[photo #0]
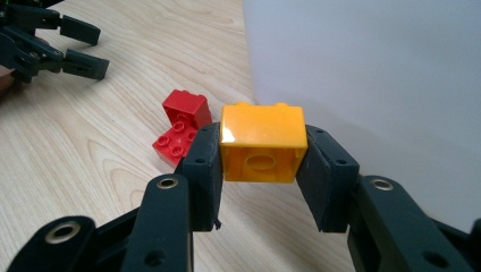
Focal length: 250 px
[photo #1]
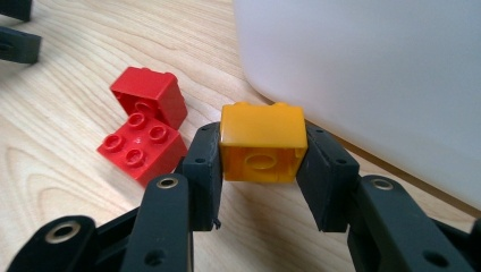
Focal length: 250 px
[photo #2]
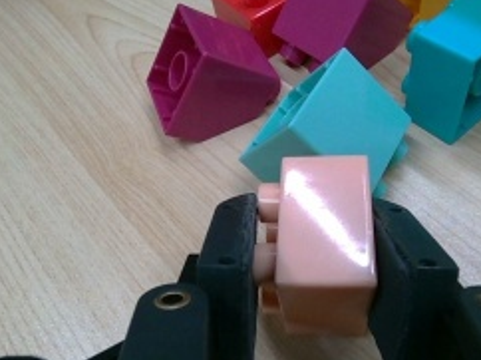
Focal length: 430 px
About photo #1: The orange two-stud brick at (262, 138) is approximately 2.9 cm in width.
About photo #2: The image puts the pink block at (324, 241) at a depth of 7.8 cm.
